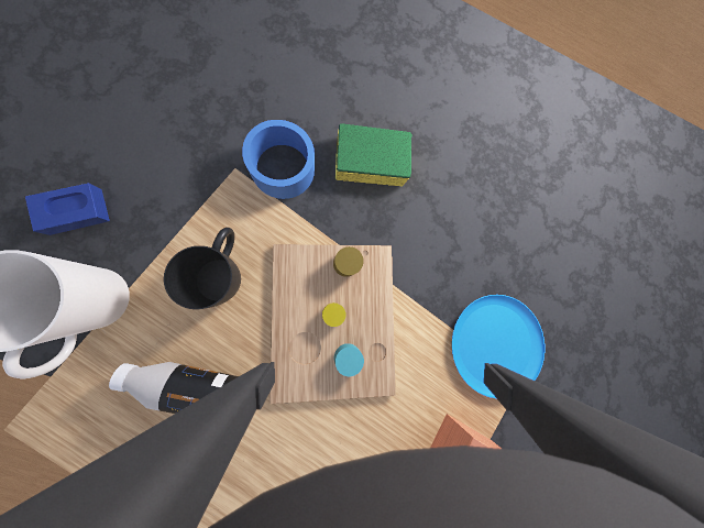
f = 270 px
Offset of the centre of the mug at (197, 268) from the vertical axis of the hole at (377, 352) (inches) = 9.7
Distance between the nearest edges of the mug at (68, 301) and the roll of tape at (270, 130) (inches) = 8.4
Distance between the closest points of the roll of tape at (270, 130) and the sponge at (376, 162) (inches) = 1.3
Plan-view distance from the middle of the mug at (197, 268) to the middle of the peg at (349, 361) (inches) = 8.3
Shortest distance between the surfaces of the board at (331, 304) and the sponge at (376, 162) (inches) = 3.9
